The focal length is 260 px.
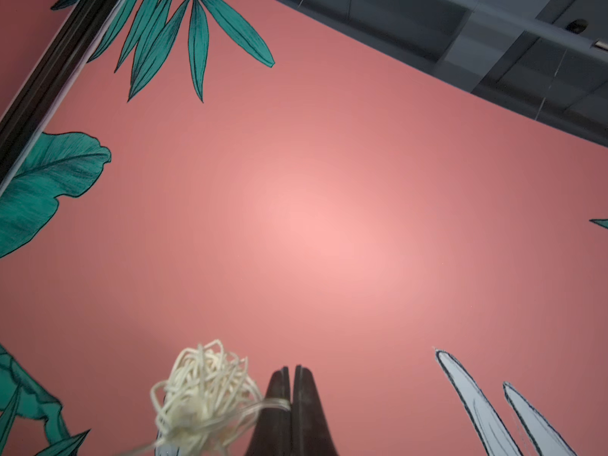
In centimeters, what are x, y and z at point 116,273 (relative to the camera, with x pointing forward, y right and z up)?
(40.2, -31.2, -7.1)

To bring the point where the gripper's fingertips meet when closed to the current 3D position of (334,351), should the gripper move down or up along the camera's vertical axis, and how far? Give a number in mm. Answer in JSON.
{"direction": "down", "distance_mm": 120}

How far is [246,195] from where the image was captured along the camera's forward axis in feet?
1.393

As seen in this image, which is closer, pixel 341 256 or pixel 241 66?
pixel 341 256

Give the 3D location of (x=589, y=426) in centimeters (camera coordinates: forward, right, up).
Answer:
(35.9, 37.8, -24.6)

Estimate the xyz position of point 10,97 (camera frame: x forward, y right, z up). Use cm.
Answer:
(40.9, -50.4, 21.0)

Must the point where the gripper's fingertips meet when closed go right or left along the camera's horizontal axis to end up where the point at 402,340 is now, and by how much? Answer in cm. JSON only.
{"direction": "right", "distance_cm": 15.0}

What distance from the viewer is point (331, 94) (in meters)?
0.457

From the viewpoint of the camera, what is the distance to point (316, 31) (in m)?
0.479

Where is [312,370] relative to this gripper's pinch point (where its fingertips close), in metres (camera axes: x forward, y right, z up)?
(0.284, 0.017, -0.146)

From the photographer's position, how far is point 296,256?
16.05 inches

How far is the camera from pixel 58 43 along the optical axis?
1.415 ft

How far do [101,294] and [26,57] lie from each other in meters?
0.397

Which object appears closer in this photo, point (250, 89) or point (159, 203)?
point (159, 203)

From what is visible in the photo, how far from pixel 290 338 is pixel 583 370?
16.01 inches

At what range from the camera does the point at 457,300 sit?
396mm

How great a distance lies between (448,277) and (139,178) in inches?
20.85

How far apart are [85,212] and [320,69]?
476mm

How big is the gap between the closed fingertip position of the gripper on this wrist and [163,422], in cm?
6.0

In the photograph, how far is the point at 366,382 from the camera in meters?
0.375

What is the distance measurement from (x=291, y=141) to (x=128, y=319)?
383 mm

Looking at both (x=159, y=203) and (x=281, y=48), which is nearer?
(x=159, y=203)

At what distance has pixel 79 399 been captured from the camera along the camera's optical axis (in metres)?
0.368

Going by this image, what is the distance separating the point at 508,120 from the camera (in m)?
0.451

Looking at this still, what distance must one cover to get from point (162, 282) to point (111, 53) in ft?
1.372
